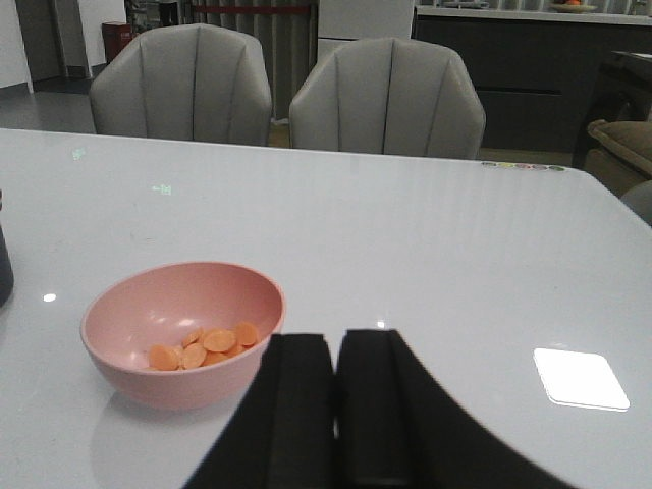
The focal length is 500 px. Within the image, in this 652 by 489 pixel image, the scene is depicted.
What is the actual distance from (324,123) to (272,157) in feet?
1.332

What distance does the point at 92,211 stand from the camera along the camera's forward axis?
632mm

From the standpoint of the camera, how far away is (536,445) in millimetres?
323

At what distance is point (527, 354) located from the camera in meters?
0.404

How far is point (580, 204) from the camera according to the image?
2.297 ft

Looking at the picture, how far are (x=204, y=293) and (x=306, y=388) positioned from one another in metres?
0.321

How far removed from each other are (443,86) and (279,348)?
1.179 meters

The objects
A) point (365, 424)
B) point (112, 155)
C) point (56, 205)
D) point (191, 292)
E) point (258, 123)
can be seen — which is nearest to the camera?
point (365, 424)

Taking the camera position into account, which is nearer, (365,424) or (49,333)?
(365,424)

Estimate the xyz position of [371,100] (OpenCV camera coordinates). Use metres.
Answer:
(0.103, -0.334, 1.251)

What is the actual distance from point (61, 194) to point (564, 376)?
63.7 centimetres

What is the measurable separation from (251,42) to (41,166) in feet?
2.274

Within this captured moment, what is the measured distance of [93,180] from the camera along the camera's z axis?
0.729 m

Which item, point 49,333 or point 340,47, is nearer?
point 49,333

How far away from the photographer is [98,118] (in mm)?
1259

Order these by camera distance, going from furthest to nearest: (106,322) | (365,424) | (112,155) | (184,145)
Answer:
(184,145) > (112,155) > (106,322) > (365,424)

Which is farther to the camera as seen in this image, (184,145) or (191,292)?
(184,145)

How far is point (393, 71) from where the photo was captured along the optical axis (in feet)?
4.076

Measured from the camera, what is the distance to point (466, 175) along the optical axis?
791 mm

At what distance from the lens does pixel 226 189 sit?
711 mm

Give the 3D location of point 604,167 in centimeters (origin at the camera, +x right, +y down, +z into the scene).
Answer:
(76.0, -18.3, 139.5)

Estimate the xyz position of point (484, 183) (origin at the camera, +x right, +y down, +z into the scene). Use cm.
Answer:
(23.4, -7.6, 76.0)

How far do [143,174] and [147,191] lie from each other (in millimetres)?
71
